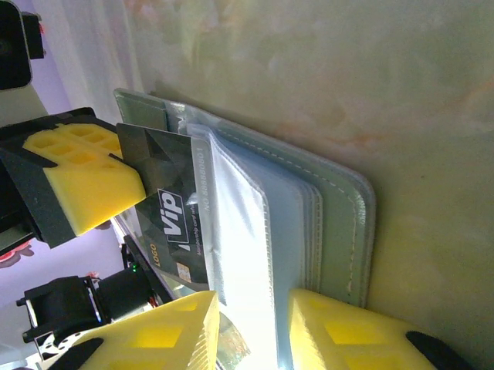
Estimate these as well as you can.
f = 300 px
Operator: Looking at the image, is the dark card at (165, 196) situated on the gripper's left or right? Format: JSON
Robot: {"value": "left"}
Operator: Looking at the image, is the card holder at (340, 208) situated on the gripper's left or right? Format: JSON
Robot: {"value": "right"}
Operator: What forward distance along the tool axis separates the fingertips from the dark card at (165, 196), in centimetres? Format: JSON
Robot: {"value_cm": 5.3}
